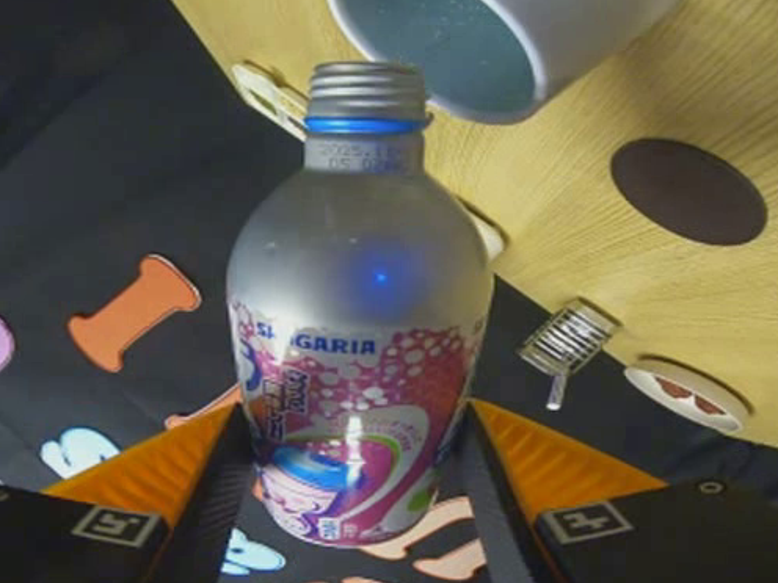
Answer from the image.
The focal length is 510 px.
Q1. Find the distance between the bottle @ 356,270 and the camera. No need to be exact.
A1. It's 9 cm away.

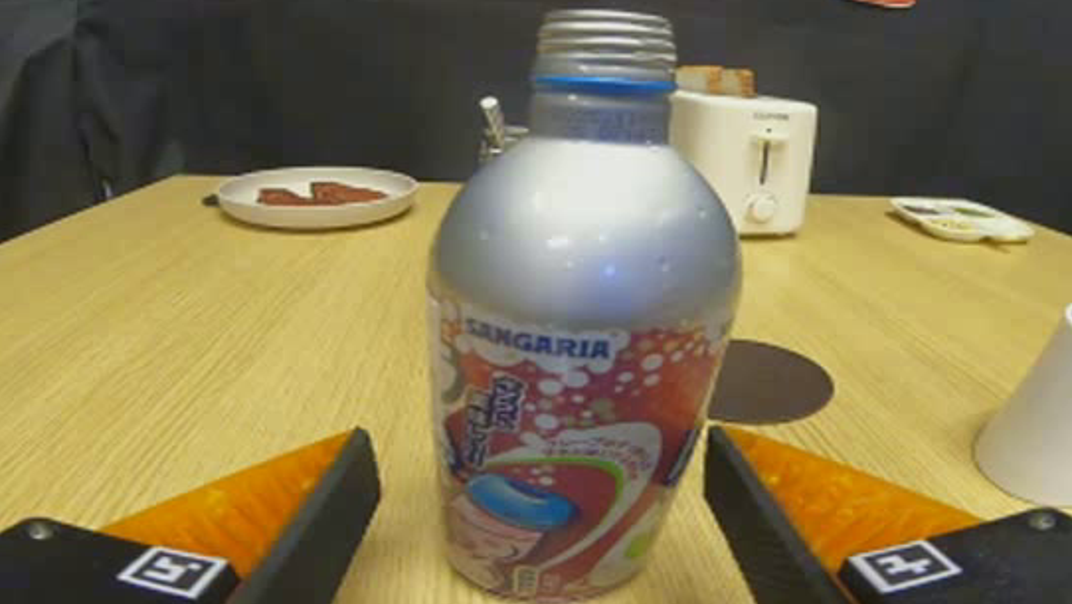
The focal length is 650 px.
Q2. Find the distance between the dark round coaster @ 772,387 and the camera. No need to be exact.
A2. It's 26 cm away.

